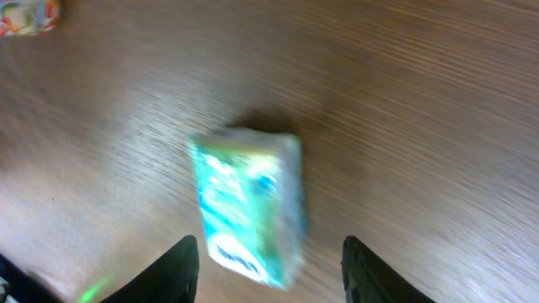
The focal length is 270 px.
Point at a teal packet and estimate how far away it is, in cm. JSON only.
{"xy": [246, 159], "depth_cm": 11.1}
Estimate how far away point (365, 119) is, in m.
0.115
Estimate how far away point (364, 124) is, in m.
0.116
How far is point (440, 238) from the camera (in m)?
0.120
